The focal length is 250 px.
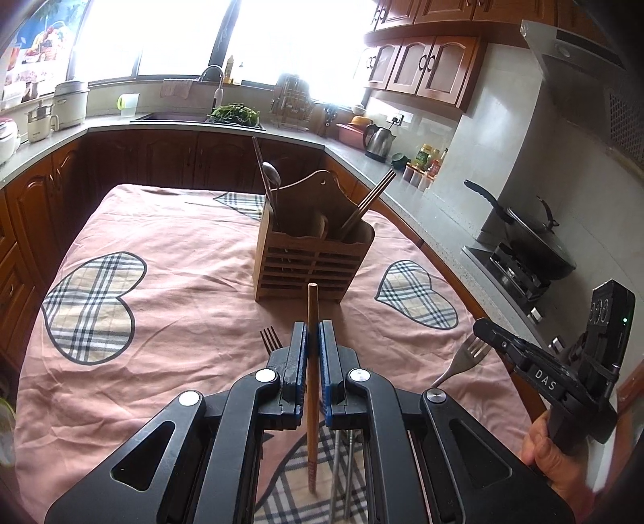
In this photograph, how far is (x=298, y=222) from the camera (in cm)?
35.1

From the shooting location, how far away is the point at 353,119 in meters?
1.662

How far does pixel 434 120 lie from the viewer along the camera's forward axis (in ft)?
3.944

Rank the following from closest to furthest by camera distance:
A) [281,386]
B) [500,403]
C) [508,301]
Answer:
[281,386] < [500,403] < [508,301]

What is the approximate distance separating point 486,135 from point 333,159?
78.8cm

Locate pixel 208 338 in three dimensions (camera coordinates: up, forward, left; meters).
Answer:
(-0.091, 0.278, 0.125)

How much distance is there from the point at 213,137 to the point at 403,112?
129.6cm

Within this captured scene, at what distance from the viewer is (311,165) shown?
4.537ft

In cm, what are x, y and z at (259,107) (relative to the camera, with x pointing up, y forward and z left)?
(113.3, 151.5, 36.2)

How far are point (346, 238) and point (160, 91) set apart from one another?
1.815m

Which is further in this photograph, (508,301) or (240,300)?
(508,301)

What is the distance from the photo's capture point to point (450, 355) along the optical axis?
36.4 centimetres

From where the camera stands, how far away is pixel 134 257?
1.090ft

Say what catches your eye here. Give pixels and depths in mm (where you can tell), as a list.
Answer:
- wrinkled pink cloth (168, 261): 353 mm
- metal spoon (272, 177): 306 mm
- steel fork (467, 357)
- slatted wooden utensil holder (314, 261): 336 mm

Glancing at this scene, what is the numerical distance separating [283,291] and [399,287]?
0.834ft

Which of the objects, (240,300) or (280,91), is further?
(280,91)

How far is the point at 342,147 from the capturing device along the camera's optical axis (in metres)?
1.441

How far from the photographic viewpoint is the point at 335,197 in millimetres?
350
